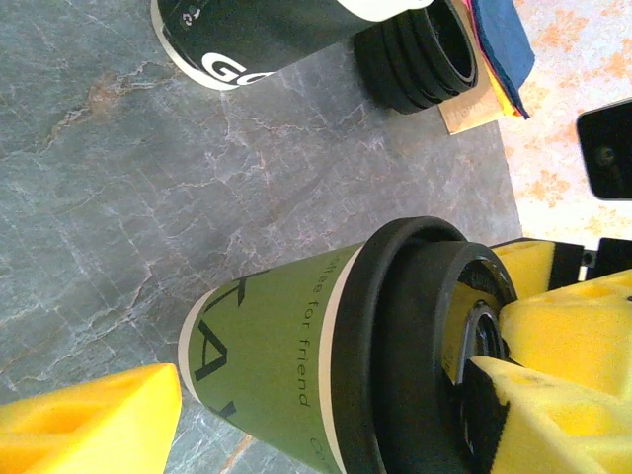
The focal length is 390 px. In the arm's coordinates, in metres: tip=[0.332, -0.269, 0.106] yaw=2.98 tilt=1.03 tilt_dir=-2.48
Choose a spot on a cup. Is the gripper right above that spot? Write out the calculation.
Cup: at (267, 365)
Spot straight below the gripper: (316, 381)
Offset right in the image ≈ 0.006 m (measured parallel to the ground, though from here the point appears left of the landing spot)
Offset up in the image ≈ 0.001 m
Image right, in the arm's axes = (cos(yaw), sin(yaw)) = (cos(2.98), sin(2.98)) = (-0.987, 0.161)
Image up, in the arm's axes = (-sin(yaw), cos(yaw)) = (-0.161, -0.987)
Move = offset right · image right + offset up · image up = 0.006 · (-0.987, 0.161) + 0.001 · (-0.161, -0.987) = (-0.006, 0.000) m
New position = tip + move = (0.332, -0.269) + (-0.006, 0.000) = (0.326, -0.269) m
Distance to move = √((-0.006)² + 0.000²) = 0.006 m
Lined up (within 0.02 m)? 0.006 < 0.02, so yes
